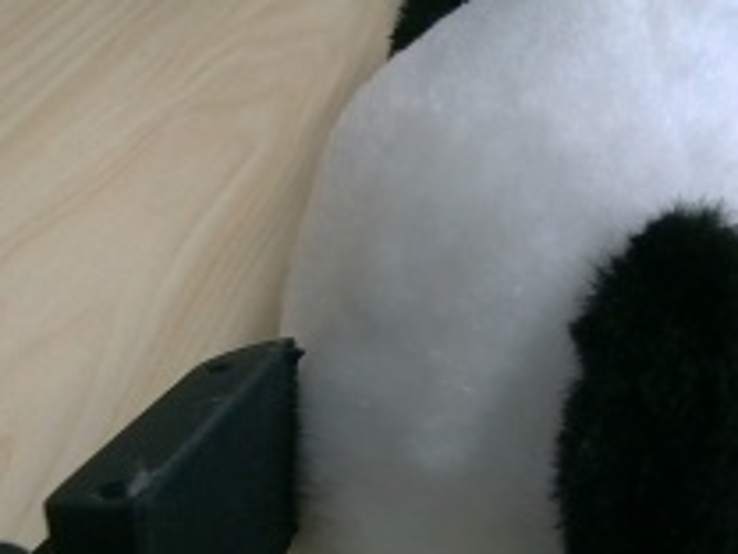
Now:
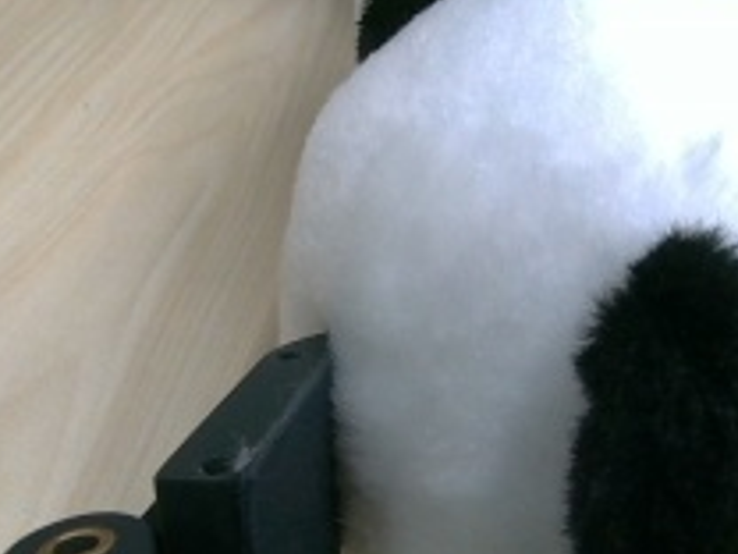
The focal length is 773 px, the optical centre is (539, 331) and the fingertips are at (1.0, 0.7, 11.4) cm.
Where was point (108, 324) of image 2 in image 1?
[148, 272]
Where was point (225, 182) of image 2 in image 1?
[274, 147]
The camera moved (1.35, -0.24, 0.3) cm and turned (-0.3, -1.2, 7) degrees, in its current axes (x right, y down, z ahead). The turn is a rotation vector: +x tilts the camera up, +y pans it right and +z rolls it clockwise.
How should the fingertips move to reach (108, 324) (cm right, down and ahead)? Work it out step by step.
In image 1: (148, 272)
Lens distortion: small
With the camera's turn undone = (148, 272) rotated by (0.3, 1.2, -7) degrees = (164, 315)
Disparity in x = 164 - 108 = 56 px
Pixels from centre = 164 - 539 = -375 px
Depth = (focal length * move right - pixels from centre * move ahead) / disparity = (773 * 1.35 - (-375) * 0.3) / 56 = (1043.55 - (-112.5)) / 56 = 1156.05 / 56 = 20.6 cm
Right of the camera = (x - centre x) * depth / focal length = (108 - 539) * 20.6 / 773 = -11.5 cm
Down from the camera = (y - centre y) * depth / focal length = (324 - 331) * 20.6 / 773 = -0.2 cm
From the fingertips = (right, down, depth) - fingertips = (-11.5, -0.2, 20.6) - (1.0, 0.7, 11.4) = (-12.5, -0.9, 9.2) cm
Is that point where the fingertips would close? no
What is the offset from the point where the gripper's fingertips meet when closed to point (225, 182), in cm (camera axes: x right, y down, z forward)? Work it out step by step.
In image 1: (274, 147)
Lens distortion: small
With the camera's turn undone = (274, 147) rotated by (0.3, 1.2, -7) degrees = (271, 177)
Disparity in x = 271 - 225 = 46 px
Pixels from centre = 271 - 539 = -268 px
Depth = (focal length * move right - pixels from centre * move ahead) / disparity = (773 * 1.35 - (-268) * 0.3) / 46 = (1043.55 - (-80.4)) / 46 = 1123.95 / 46 = 24.4 cm
Right of the camera = (x - centre x) * depth / focal length = (225 - 539) * 24.4 / 773 = -9.9 cm
Down from the camera = (y - centre y) * depth / focal length = (182 - 331) * 24.4 / 773 = -4.7 cm
From the fingertips = (right, down, depth) - fingertips = (-9.9, -4.7, 24.4) - (1.0, 0.7, 11.4) = (-10.9, -5.4, 13.0) cm
Is that point where the fingertips would close? no
